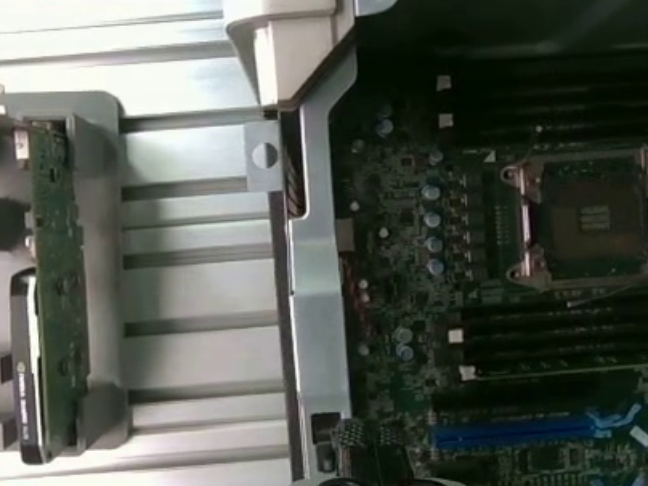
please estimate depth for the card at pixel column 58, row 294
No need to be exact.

31 cm

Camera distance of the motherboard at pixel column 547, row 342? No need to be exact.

35 cm

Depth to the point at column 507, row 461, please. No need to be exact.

35 cm

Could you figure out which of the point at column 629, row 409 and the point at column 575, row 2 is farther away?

The point at column 629, row 409

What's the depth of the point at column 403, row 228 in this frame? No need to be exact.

35 cm

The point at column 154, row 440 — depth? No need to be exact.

37 cm

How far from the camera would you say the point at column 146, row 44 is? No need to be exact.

37 cm

